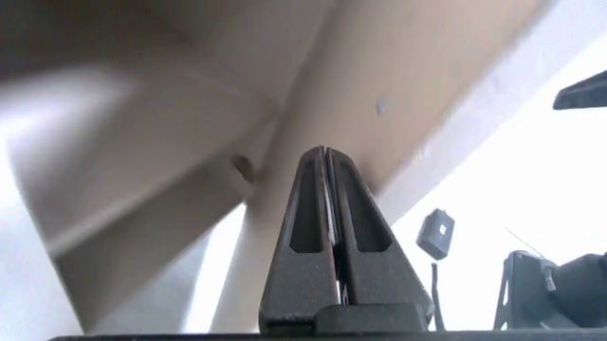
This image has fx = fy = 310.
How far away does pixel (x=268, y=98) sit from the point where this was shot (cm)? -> 50.3 cm
